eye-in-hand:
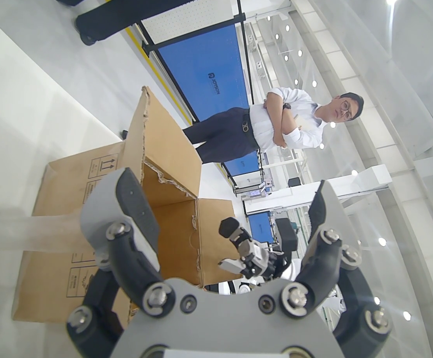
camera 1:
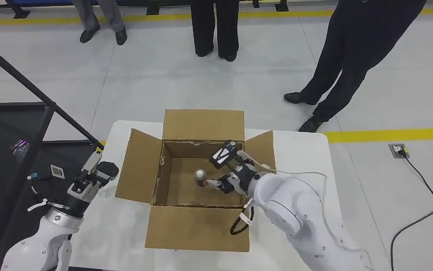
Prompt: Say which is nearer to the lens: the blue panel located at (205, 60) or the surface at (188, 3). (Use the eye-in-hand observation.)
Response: I'd say the surface at (188, 3).

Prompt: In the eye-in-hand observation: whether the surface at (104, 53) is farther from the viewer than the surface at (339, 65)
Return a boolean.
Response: false

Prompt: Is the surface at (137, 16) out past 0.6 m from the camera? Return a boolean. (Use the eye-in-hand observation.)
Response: true

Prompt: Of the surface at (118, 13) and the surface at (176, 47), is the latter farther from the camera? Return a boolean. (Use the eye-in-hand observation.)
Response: true

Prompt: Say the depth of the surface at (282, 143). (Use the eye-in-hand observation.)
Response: Estimated at 1.24 m.

